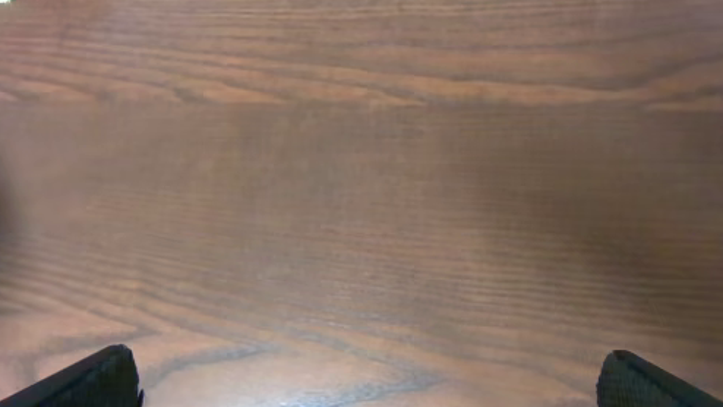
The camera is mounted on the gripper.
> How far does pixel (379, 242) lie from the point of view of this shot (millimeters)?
308 millimeters
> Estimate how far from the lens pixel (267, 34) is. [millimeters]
390 millimeters
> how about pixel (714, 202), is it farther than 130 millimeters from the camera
yes
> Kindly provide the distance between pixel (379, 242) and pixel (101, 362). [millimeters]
230 millimeters
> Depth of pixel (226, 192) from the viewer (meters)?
0.347 meters
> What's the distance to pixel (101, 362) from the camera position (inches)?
3.4 inches
